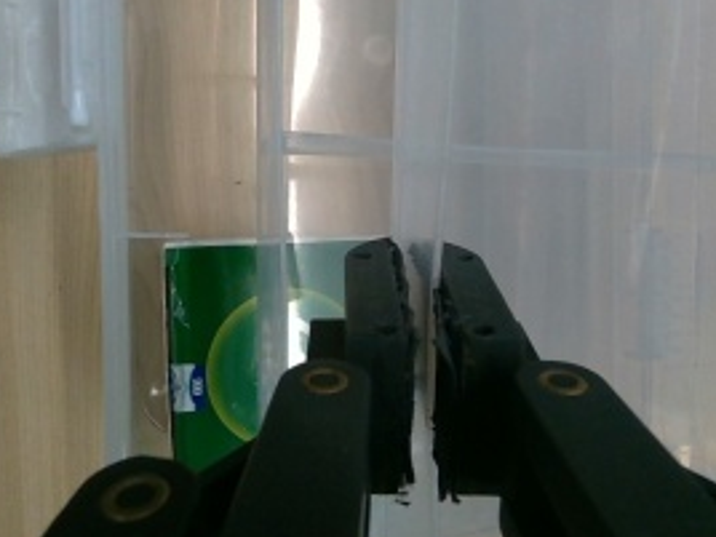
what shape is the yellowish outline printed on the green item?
round, like a ring
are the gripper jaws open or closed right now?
They're nearly closed, with just a narrow gap between them.
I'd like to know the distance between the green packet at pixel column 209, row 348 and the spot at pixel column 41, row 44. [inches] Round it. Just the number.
4
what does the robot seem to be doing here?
gripping a clear plastic wall or edge
